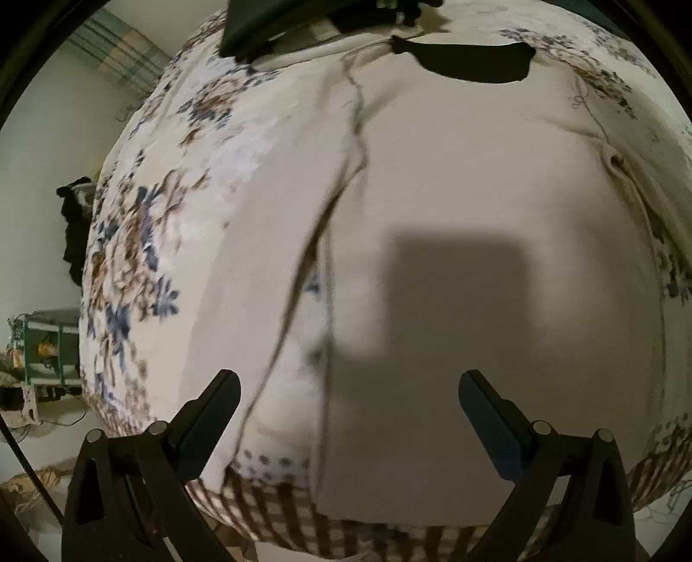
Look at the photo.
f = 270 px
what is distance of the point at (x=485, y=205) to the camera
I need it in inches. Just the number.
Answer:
6.0
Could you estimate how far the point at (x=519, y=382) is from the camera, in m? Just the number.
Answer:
0.129
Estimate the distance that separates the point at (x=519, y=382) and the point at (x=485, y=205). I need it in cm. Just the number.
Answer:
11.6
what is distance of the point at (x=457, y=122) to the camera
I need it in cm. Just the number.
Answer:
16.0
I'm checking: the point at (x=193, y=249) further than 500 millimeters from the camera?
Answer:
No.
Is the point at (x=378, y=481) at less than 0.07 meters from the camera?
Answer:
No.
